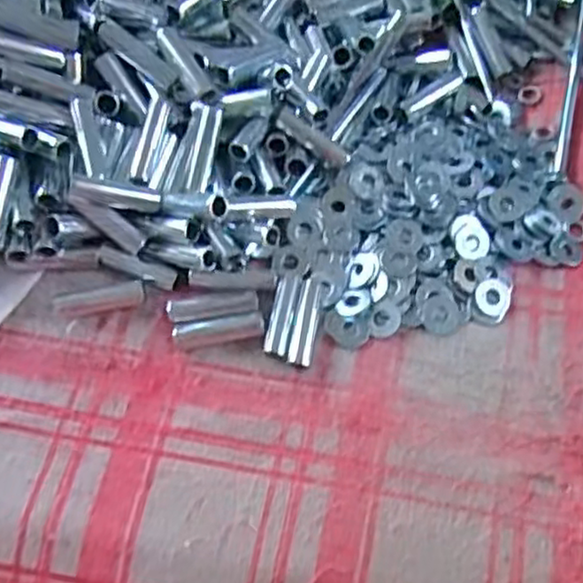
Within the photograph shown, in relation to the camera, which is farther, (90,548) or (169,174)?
(169,174)

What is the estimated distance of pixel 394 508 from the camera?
11.78 inches

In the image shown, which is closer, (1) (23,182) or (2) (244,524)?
(2) (244,524)

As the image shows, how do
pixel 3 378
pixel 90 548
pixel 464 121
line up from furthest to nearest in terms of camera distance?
pixel 464 121
pixel 3 378
pixel 90 548

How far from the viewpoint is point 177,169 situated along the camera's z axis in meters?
0.35

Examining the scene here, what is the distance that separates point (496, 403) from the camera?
12.72 inches

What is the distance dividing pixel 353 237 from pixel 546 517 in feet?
0.53

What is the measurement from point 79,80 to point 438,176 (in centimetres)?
18.7

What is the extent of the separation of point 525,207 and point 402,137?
75 millimetres

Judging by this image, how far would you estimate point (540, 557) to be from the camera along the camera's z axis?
289 millimetres

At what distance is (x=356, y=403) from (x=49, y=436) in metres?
0.14

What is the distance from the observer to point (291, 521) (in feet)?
0.97

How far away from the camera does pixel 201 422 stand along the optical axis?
319 mm

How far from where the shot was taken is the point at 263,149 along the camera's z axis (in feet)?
1.19

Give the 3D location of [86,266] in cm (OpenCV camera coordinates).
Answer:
(-10.2, -1.2, 35.2)

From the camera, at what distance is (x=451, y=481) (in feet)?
1.00

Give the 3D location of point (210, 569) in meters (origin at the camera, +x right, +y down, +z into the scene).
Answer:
(-0.035, 0.118, 0.291)

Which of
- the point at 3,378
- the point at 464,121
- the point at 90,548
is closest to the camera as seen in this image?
the point at 90,548

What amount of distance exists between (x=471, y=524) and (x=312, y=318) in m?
0.12

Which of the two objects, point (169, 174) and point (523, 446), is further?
point (169, 174)

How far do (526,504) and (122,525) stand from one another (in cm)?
17.7

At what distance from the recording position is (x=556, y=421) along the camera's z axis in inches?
12.50

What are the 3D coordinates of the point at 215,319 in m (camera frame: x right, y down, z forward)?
(-0.037, 0.014, 0.339)
